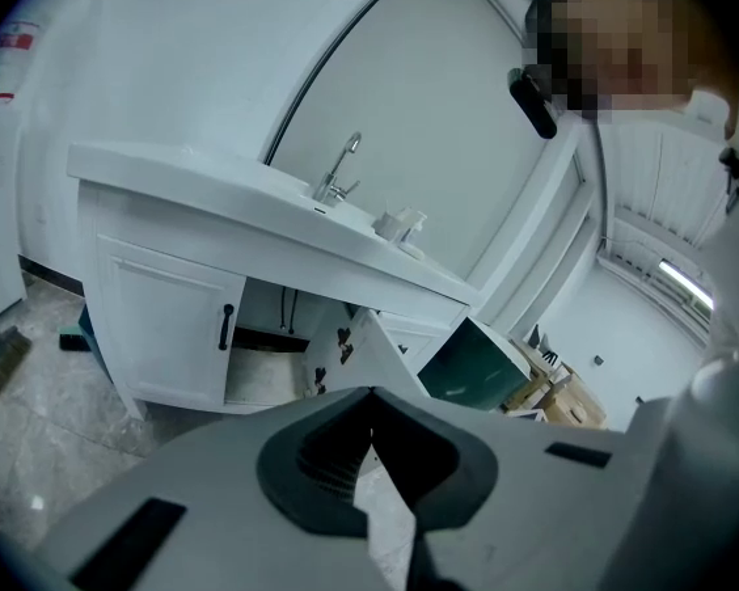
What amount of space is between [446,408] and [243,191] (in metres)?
0.303

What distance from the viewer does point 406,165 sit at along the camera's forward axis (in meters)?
0.854

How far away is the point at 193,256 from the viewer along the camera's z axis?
248mm

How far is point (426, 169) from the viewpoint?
896 millimetres

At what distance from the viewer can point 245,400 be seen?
0.517 m

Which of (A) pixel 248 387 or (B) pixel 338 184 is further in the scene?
(B) pixel 338 184

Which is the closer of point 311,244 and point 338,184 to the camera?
point 311,244

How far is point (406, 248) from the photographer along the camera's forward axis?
29.30 inches

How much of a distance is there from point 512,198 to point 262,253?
1.706 metres

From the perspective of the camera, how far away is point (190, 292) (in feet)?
0.911

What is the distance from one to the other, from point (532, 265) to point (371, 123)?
219.0 cm

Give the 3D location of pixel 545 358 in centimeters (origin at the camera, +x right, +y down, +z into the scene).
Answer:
(254.5, 91.6, 224.7)

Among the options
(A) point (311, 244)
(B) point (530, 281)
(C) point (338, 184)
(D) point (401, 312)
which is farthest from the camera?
(B) point (530, 281)

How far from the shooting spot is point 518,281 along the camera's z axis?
6.144ft

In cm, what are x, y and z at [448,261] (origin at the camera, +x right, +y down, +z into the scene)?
(55.0, -23.6, 130.9)

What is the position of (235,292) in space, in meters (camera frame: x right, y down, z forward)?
(-0.241, -0.004, 0.315)

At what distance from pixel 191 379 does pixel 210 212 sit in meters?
0.419

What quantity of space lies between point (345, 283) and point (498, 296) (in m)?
2.037

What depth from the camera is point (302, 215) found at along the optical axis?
0.865ft

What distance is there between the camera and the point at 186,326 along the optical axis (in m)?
0.305

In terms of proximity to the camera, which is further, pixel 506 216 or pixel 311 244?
pixel 506 216

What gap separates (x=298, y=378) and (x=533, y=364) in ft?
6.117

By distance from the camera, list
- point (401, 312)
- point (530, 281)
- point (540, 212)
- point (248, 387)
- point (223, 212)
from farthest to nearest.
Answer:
point (530, 281)
point (540, 212)
point (248, 387)
point (401, 312)
point (223, 212)
